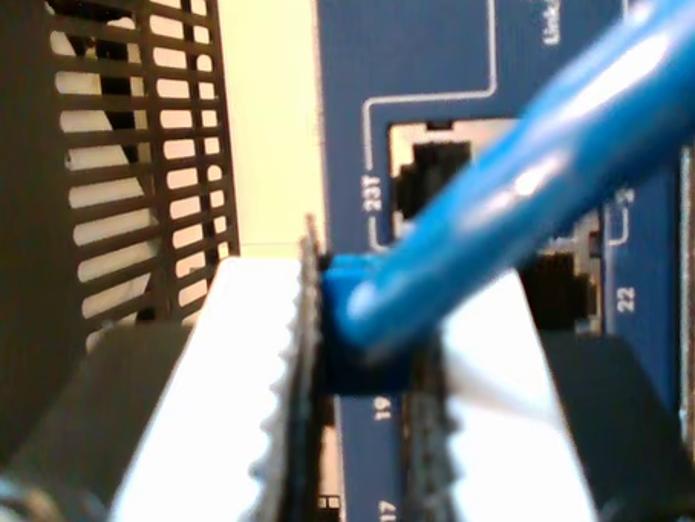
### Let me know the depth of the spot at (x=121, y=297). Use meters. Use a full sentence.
The camera sees the spot at (x=121, y=297) at a depth of 0.408 m.

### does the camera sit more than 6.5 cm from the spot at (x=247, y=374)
yes

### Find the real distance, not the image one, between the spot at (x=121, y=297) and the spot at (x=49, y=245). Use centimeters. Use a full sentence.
Measured point to point, the spot at (x=121, y=297) and the spot at (x=49, y=245) are 6.1 cm apart.

